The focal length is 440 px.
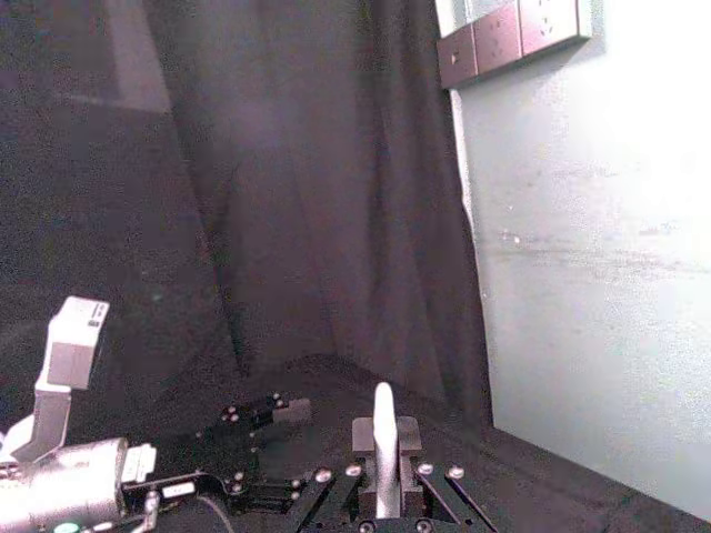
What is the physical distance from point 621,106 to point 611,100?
0.017m

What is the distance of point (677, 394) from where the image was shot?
0.637 metres

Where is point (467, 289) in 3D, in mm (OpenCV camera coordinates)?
(221, 44, 864)

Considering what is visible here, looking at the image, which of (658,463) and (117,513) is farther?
(658,463)

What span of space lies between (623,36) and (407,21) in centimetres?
37.6

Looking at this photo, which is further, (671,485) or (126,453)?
(671,485)

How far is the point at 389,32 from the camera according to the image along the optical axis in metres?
0.813

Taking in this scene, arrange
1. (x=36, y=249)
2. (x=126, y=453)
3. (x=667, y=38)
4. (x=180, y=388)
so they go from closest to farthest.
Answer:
(x=126, y=453) < (x=667, y=38) < (x=36, y=249) < (x=180, y=388)

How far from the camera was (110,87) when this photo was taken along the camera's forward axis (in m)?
0.664

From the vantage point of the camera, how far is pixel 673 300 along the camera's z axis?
615mm

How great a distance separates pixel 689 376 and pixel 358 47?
75.9cm

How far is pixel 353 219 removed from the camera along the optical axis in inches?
33.77

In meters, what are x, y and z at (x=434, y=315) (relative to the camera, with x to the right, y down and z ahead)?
(0.165, 0.101, 0.902)

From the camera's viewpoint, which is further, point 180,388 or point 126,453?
point 180,388

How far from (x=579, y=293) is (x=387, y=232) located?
0.362 m

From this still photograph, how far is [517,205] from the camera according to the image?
791 millimetres

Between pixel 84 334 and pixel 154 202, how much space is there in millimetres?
513

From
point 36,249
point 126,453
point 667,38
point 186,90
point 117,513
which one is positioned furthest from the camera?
point 186,90

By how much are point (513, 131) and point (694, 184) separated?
11.41 inches

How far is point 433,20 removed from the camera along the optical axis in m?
0.810

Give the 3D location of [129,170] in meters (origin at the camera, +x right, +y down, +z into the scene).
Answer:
(-0.358, -0.154, 0.690)

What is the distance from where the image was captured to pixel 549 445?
843 mm

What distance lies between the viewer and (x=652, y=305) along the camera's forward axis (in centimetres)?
63.8
